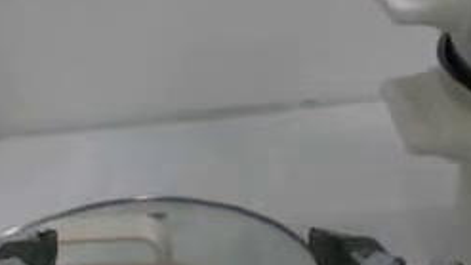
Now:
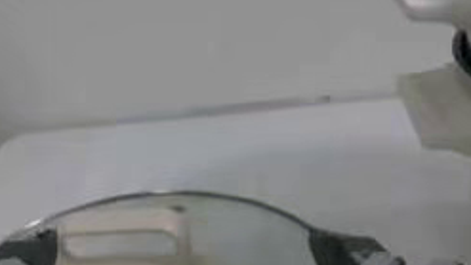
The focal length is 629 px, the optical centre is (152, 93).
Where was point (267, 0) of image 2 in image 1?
[251, 4]
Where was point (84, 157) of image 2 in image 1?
[65, 162]
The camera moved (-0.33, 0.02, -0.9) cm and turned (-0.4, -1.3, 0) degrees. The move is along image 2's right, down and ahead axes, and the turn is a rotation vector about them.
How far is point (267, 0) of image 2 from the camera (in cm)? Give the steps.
In image 1: (251, 4)
Lens distortion: small
Corrected for the turn = (251, 4) rotated by (0.4, 1.3, 0) degrees = (266, -1)
Parallax in x = 266 - 267 = -1 px, too small to triangulate
Depth by eye ≈ 63.9 cm
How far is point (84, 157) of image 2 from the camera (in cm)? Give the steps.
In image 1: (65, 162)
Lens distortion: small
Corrected for the turn = (65, 162) rotated by (0.4, 1.3, 0) degrees = (80, 157)
Parallax in x = 80 - 84 = -4 px, too small to triangulate
Depth by eye ≈ 62.3 cm
